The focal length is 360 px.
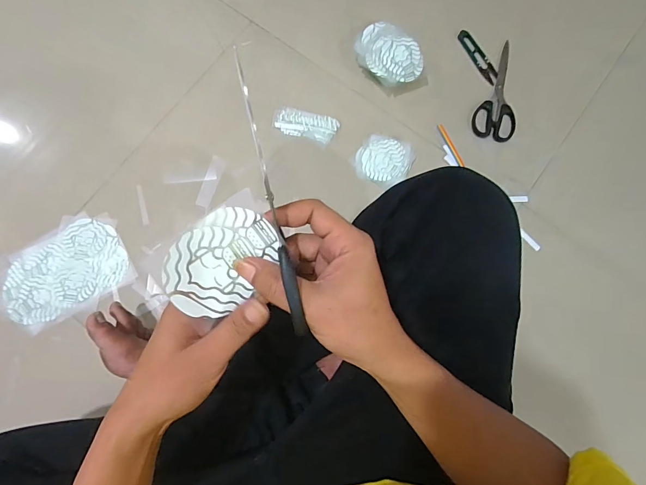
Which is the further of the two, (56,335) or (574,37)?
(574,37)

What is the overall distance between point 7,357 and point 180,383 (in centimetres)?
48.0

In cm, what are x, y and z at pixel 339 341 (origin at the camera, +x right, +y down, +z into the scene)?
(1.2, 7.2, 26.1)

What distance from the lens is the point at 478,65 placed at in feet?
2.158

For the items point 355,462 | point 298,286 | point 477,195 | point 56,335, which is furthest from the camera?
point 56,335

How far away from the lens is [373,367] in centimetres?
26.5

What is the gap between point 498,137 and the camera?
2.070 feet

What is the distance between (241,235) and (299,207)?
1.95 inches

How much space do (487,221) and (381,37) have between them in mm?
439

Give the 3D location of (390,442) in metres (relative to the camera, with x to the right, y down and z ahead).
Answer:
(0.070, 0.205, 0.365)

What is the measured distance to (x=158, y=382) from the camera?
0.249m

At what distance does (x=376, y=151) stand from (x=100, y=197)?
48.1cm

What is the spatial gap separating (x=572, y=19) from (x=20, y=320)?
1.137 metres

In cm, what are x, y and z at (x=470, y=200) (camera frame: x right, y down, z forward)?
(13.9, -3.9, 33.4)

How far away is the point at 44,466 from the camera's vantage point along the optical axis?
364mm

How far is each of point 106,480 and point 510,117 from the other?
73.3cm

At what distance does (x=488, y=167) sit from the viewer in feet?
2.033

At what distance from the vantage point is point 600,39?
685mm

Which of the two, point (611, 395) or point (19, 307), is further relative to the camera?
point (611, 395)

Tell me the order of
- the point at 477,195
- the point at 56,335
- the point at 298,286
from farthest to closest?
1. the point at 56,335
2. the point at 477,195
3. the point at 298,286

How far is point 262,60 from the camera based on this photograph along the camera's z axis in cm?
64.6

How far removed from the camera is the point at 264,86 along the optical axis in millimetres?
653

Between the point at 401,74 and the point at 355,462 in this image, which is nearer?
the point at 355,462
